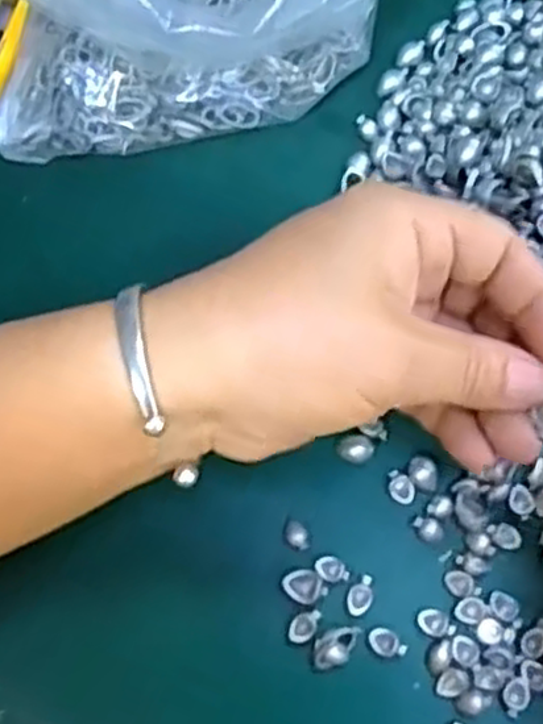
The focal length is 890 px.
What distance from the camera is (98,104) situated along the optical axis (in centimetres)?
32.7

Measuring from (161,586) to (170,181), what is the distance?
0.150m

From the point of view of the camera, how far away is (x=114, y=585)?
0.296 meters

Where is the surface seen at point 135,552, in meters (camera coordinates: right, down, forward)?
(-0.044, 0.061, 0.297)

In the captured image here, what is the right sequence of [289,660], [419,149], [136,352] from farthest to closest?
[419,149]
[289,660]
[136,352]

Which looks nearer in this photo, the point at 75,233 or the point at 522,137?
the point at 522,137

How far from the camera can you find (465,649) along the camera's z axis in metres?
0.284

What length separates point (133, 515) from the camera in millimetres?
299

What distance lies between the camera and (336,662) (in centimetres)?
28.6

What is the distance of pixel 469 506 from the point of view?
294 mm

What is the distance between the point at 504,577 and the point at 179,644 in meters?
0.105

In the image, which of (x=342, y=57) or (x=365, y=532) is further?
(x=342, y=57)

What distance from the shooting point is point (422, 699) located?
0.925 feet

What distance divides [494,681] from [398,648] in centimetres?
3.0

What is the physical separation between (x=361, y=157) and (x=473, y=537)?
14.2 cm

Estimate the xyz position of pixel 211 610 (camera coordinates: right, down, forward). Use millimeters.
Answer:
(-19, 78, 292)

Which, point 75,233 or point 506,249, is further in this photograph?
point 75,233

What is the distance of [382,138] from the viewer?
0.331 metres

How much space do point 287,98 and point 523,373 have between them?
152 millimetres

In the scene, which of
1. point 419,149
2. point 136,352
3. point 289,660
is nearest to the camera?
point 136,352

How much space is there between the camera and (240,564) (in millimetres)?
294

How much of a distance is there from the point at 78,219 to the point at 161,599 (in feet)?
0.474

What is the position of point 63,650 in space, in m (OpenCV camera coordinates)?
(-0.065, 0.091, 0.294)
